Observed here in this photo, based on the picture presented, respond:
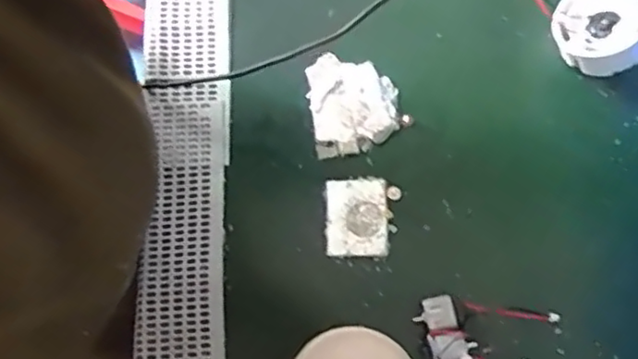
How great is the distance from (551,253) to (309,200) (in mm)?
147

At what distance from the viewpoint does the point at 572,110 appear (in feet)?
1.315

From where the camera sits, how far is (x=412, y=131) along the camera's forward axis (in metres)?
0.402

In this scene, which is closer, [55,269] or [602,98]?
[55,269]

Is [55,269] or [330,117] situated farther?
[330,117]

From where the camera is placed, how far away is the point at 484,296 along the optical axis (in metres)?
0.369

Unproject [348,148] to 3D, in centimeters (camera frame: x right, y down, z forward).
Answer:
(1.8, -1.9, 39.7)

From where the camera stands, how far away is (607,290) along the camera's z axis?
0.367m

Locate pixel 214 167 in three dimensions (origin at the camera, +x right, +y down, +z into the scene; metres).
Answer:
(-0.065, -0.008, 0.399)

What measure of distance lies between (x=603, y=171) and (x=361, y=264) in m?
0.158

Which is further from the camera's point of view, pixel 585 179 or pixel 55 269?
pixel 585 179

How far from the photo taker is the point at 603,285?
36.8cm

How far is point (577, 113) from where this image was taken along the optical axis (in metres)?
0.400

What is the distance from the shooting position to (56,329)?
0.911ft

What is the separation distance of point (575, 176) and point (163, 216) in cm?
25.2

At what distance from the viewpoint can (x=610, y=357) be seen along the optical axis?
0.358m

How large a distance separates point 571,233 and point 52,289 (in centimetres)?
28.4

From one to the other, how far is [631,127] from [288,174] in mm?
212

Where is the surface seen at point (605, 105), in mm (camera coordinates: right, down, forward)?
(179, -46, 398)

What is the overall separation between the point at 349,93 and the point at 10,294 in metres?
0.233

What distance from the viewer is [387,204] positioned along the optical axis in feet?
1.269
